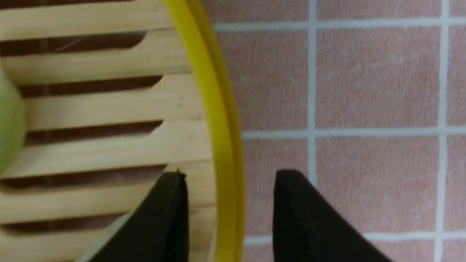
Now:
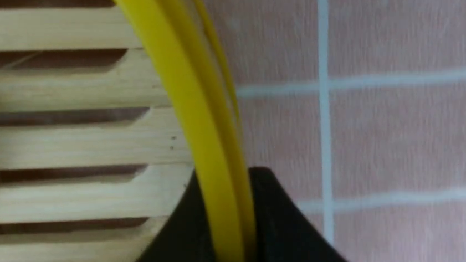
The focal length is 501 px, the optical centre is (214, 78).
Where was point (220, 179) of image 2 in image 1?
moved
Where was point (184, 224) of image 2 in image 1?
on the gripper
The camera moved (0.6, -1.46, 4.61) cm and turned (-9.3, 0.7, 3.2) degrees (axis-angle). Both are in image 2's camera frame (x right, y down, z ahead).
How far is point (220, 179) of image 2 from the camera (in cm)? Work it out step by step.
Same point in image 1: it moved, so can't triangulate
Depth ~ 8.2 cm
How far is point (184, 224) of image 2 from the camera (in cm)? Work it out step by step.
Same point in image 1: it moves with the camera, so can't triangulate
Depth ~ 8.8 cm
